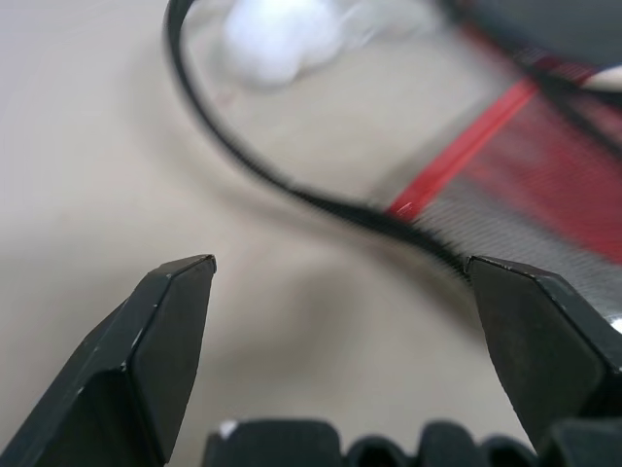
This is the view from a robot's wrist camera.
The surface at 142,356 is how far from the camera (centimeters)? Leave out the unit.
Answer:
6
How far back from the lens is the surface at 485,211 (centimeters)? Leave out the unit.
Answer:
16
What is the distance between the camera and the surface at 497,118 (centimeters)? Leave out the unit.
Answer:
18
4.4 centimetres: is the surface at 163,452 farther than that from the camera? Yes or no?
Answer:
yes
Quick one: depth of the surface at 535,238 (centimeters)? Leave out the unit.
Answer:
15
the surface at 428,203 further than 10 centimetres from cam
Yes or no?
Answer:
yes
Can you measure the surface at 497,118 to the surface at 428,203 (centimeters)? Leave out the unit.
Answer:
7
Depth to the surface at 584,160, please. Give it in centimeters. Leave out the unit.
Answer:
18
